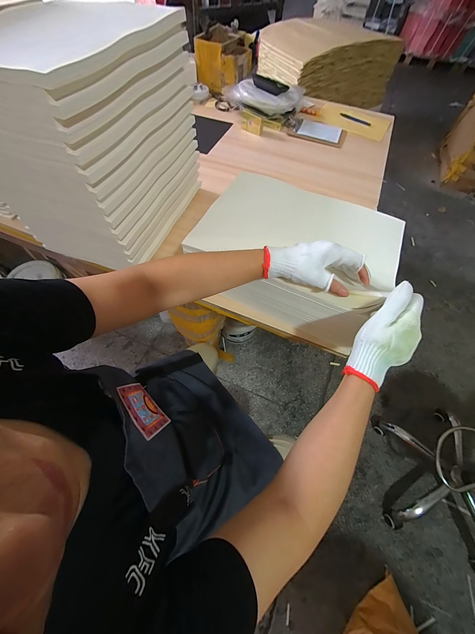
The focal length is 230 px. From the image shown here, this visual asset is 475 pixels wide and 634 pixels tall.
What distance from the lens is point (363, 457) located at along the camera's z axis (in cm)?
108.5

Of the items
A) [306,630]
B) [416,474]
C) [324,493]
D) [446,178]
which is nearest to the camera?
[324,493]

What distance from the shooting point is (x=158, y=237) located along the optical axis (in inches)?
22.19

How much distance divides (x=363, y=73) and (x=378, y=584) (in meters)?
3.02

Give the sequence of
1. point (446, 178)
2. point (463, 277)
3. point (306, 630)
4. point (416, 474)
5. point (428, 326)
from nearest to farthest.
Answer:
1. point (306, 630)
2. point (416, 474)
3. point (428, 326)
4. point (463, 277)
5. point (446, 178)

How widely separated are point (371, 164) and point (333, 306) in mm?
719

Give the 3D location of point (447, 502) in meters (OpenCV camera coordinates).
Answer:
(0.916, 0.811, 1.001)

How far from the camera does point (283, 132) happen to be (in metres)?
0.88

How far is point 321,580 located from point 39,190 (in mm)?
1506

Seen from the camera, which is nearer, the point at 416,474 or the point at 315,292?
the point at 315,292

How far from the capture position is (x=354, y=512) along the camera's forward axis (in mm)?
992

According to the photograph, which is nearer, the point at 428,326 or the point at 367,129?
the point at 367,129

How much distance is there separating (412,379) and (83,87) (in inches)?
64.66

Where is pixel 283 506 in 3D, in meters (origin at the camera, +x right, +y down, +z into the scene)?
(0.054, 0.223, 0.271)

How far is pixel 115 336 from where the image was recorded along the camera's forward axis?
132.5 centimetres

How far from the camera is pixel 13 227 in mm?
620

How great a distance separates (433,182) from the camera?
2057 mm

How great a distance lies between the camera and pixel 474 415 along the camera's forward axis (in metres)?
1.16

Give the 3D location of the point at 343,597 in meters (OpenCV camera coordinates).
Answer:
(0.400, 1.058, 0.866)

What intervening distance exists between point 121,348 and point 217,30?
1557 millimetres

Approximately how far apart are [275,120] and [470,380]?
1.65 meters

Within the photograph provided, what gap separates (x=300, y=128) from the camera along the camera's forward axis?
87.9 centimetres
